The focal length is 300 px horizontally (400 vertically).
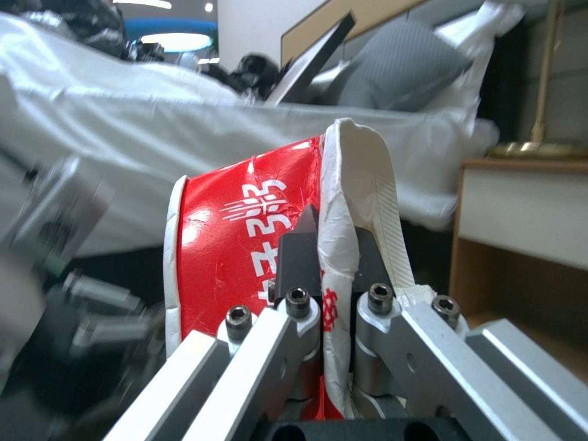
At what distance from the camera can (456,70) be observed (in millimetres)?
682

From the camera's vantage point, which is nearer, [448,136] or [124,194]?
[124,194]

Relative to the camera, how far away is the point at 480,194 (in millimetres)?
783

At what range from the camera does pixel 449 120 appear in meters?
0.736

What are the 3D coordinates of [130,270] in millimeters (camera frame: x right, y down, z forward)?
(-290, 67, 524)

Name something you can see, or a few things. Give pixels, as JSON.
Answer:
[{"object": "wrapper", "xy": [245, 244]}]

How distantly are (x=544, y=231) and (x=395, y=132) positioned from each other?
1.262ft

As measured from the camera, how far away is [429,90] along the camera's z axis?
702 mm

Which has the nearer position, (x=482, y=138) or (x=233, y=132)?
(x=233, y=132)

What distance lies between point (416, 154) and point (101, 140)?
25.20 inches

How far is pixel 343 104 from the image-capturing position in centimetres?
73.7

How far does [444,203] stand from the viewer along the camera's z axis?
802 mm

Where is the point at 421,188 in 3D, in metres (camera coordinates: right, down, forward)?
(0.322, -0.059, 0.750)

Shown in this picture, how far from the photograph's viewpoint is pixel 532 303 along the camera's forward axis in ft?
3.135

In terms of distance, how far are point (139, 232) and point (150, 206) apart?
37 mm

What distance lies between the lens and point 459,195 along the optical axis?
831 millimetres

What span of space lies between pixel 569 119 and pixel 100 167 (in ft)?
3.729
